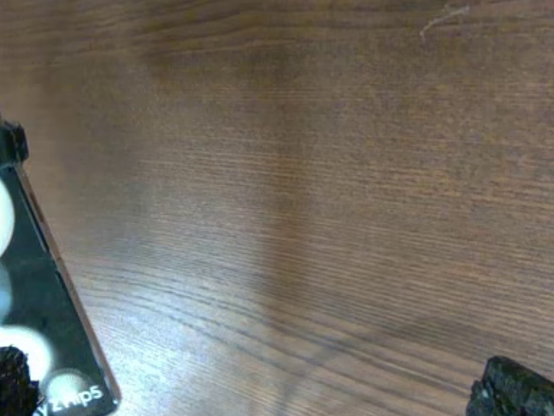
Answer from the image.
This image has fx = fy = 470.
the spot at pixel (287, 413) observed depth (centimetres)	25
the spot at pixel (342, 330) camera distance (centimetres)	23
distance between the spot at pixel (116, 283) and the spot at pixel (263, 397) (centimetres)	13
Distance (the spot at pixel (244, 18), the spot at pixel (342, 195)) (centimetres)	10
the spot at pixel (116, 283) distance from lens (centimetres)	31
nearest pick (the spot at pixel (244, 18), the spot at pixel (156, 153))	spot at pixel (244, 18)
